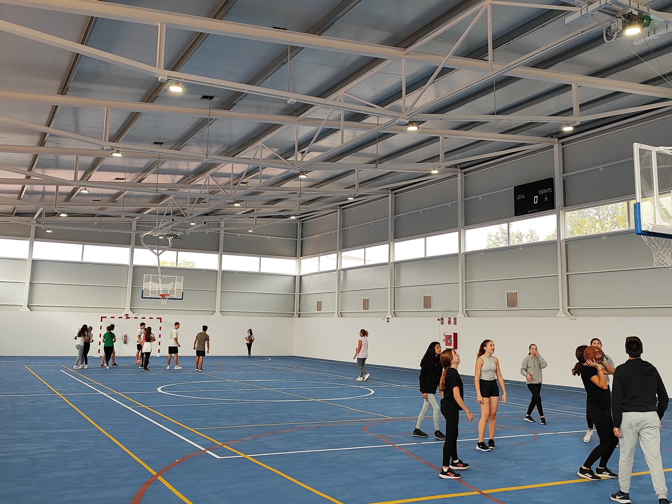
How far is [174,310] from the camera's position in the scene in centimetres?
4147

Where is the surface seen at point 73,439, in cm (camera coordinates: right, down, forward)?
(-498, 354, 1220)

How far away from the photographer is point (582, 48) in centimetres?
1688

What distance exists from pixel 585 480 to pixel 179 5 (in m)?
12.0

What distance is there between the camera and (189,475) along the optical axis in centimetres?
959

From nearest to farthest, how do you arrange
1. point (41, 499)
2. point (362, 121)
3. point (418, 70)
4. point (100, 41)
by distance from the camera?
point (41, 499)
point (100, 41)
point (418, 70)
point (362, 121)

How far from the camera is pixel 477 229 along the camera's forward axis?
29141mm

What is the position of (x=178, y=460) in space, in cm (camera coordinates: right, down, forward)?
(-258, 341, 1057)

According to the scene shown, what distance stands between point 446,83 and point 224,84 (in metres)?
7.68

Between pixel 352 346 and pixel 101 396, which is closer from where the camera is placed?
pixel 101 396

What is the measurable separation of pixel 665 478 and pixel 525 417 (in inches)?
238

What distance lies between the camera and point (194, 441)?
12225 mm

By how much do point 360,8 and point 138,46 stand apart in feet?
19.2

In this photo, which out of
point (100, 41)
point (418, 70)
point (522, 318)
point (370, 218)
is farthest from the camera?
point (370, 218)

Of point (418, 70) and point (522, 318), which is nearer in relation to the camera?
point (418, 70)

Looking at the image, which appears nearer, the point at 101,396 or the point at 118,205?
the point at 101,396

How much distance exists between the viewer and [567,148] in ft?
81.5

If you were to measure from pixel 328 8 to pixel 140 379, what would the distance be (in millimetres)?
16874

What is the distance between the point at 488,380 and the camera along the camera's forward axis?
11.7 meters

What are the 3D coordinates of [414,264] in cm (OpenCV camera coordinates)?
(410, 61, 3311)

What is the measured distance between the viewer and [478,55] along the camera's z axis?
671 inches

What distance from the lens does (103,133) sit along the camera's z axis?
70.0 ft

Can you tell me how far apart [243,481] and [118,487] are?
173 centimetres
